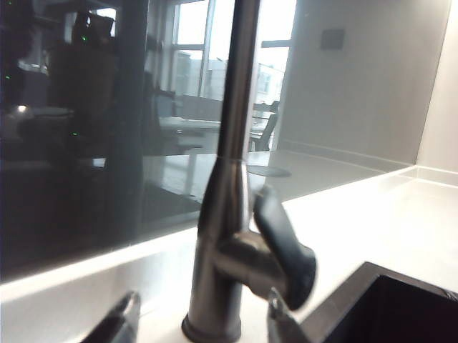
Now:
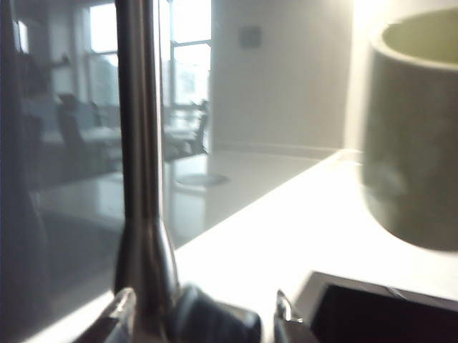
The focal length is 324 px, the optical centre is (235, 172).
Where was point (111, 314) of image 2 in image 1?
on the gripper
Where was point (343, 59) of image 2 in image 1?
[429, 70]
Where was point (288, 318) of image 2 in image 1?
on the gripper
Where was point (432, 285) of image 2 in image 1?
out of view
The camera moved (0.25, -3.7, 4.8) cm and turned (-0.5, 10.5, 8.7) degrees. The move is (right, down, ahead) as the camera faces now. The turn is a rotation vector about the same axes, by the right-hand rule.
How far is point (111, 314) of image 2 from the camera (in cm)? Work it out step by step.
Same point in image 1: it moves with the camera, so can't triangulate
Depth by eye ≈ 8.3 cm
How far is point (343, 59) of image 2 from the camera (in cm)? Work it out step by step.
Same point in image 1: (429, 70)
Lens distortion: small
Without the rotation = (429, 70) rotated by (0.5, -10.5, -8.7) degrees = (340, 54)
Shift in y = 54 - 59 = -5 px, too small to triangulate
Depth by eye ≈ 109.5 cm
